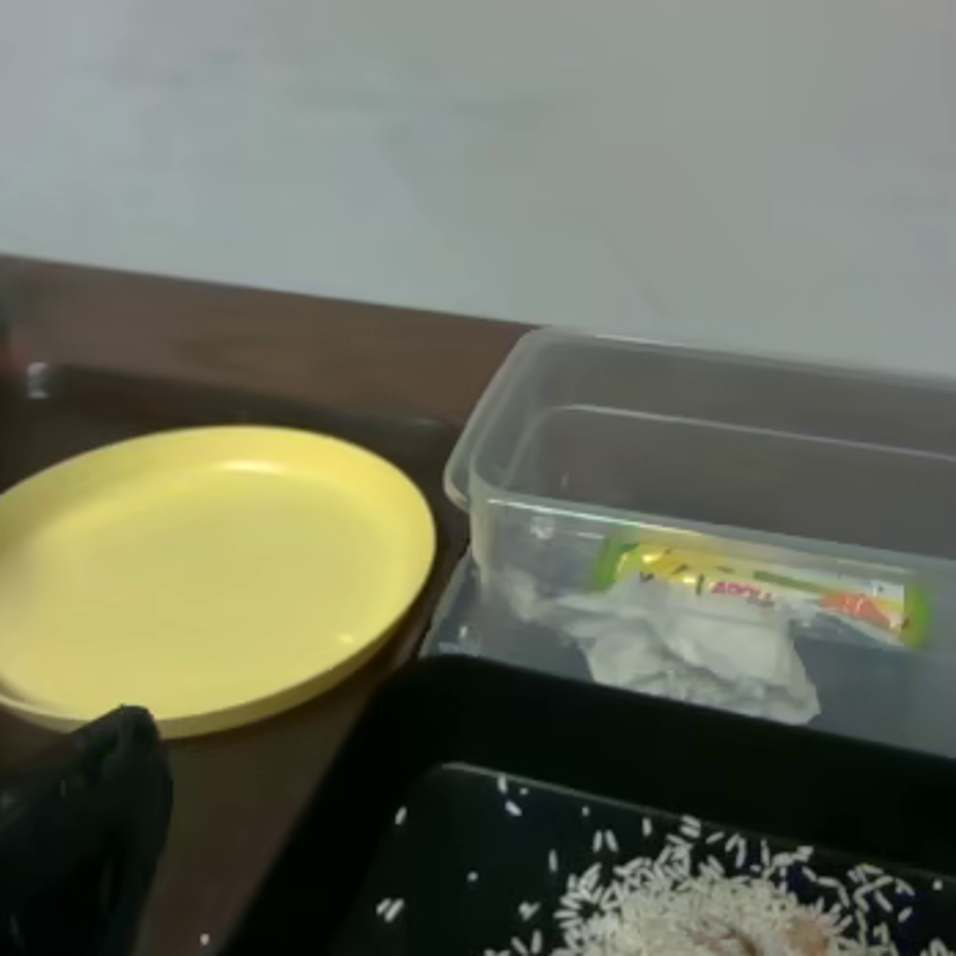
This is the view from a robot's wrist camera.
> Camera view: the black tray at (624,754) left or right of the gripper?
Should be right.
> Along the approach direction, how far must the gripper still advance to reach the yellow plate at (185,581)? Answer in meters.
Something like 0.234 meters.
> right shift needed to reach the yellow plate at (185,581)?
no
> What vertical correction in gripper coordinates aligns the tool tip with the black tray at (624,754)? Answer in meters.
The up/down move of the end effector in its own frame that lines it up with the black tray at (624,754) is 0.131 meters down.
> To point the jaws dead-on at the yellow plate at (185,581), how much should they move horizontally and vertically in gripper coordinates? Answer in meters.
Move the gripper 0.165 meters left and 0.124 meters down.
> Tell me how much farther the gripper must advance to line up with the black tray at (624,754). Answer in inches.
Roughly 5.8 inches.
